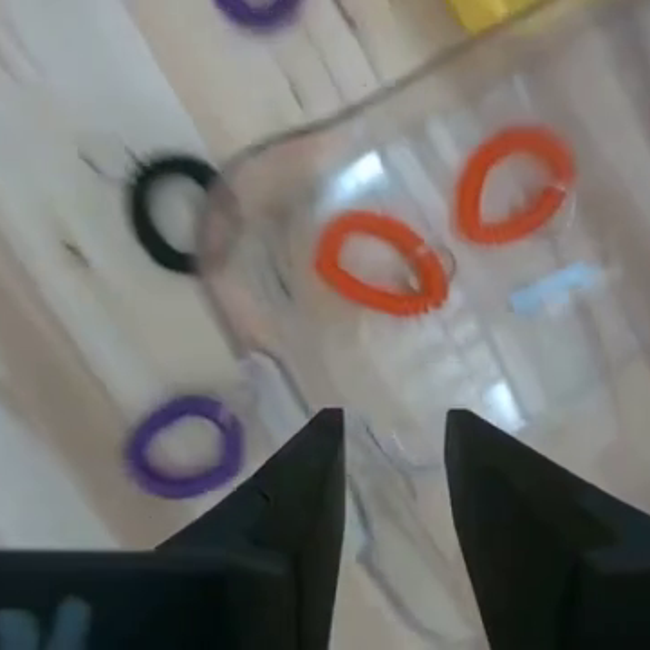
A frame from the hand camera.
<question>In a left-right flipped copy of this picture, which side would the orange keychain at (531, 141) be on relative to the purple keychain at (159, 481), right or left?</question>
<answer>left</answer>
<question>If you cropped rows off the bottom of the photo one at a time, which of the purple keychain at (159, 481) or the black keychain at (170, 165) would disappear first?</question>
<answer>the purple keychain</answer>
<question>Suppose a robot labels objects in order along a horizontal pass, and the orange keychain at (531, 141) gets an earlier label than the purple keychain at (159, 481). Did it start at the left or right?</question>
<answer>right</answer>
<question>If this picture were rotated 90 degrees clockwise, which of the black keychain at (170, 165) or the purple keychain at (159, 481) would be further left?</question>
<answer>the purple keychain</answer>
